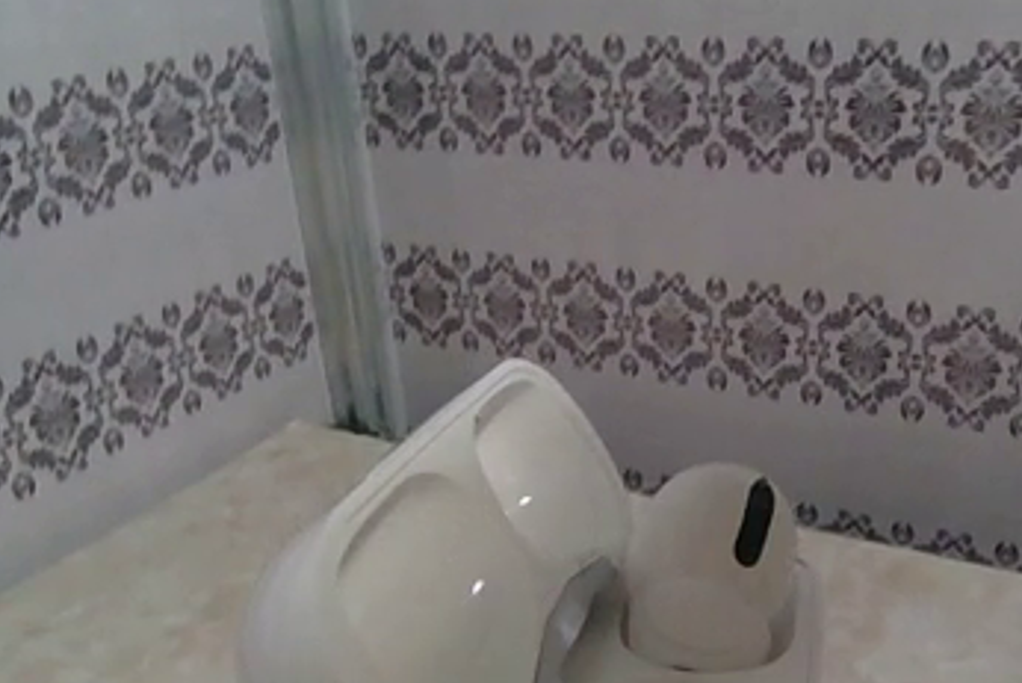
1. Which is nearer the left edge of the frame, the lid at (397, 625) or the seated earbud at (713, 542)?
the lid
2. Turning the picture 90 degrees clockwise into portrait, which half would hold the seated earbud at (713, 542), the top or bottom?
bottom
